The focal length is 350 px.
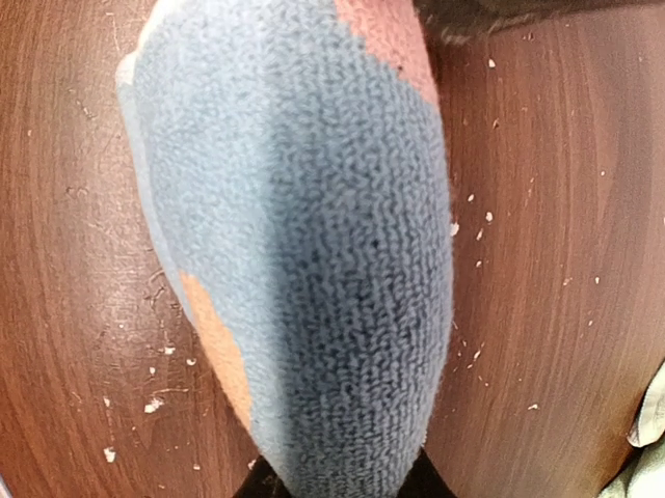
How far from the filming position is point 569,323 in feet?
0.44

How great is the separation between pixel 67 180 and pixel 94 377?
0.201 ft

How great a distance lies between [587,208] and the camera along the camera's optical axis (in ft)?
0.41

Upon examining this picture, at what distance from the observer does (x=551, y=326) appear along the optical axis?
13.0 centimetres

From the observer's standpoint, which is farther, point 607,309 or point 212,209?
point 607,309

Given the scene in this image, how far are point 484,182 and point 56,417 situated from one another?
0.17 metres

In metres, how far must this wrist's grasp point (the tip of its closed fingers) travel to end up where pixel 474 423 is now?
0.07

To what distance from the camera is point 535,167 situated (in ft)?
0.38

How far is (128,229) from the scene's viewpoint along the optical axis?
0.282 feet

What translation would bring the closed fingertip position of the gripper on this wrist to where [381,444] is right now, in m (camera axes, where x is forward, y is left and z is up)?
(-0.040, -0.006, 0.022)

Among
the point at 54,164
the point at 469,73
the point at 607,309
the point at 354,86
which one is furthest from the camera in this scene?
the point at 607,309

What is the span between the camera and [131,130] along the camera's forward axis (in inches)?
3.17

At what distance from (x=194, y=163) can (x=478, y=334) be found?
0.367 ft

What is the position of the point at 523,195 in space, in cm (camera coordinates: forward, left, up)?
(11.5, -6.7, 1.9)

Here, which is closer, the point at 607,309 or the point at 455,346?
the point at 455,346

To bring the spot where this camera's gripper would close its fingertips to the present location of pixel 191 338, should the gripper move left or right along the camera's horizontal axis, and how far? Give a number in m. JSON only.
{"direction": "left", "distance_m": 0.044}

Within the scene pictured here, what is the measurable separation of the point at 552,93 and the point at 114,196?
15.7cm

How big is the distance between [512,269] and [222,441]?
0.391 ft

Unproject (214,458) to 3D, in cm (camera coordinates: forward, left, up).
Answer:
(10.2, 4.3, -7.3)

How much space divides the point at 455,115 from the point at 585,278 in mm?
97

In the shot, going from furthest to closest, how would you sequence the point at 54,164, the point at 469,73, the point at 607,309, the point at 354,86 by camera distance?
the point at 607,309 > the point at 469,73 > the point at 54,164 > the point at 354,86

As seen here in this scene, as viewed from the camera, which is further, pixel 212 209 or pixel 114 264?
pixel 114 264

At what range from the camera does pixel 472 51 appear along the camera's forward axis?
102 mm

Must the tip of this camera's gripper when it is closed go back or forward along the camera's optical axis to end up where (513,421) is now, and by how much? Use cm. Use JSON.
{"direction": "forward", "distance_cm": 4.3}

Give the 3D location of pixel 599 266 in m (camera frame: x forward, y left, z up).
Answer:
(0.133, -0.122, -0.009)

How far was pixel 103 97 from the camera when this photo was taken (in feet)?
0.26

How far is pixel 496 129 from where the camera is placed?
0.355ft
